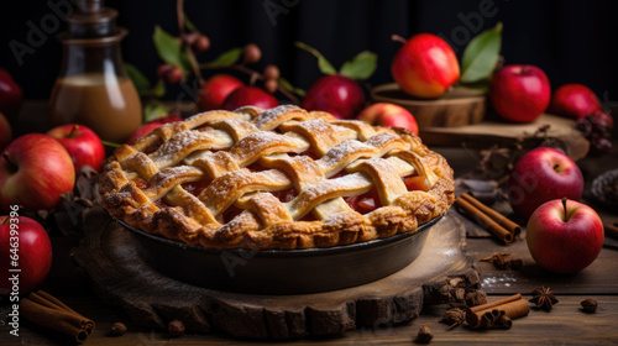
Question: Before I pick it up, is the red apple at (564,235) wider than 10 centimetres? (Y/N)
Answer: N

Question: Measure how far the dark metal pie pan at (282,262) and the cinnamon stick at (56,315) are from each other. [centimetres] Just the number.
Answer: 17.3

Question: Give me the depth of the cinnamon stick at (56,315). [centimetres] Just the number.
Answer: 75.7

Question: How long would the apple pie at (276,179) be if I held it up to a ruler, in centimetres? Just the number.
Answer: 27.6

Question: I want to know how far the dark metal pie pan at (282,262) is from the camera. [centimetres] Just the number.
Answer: 75.1

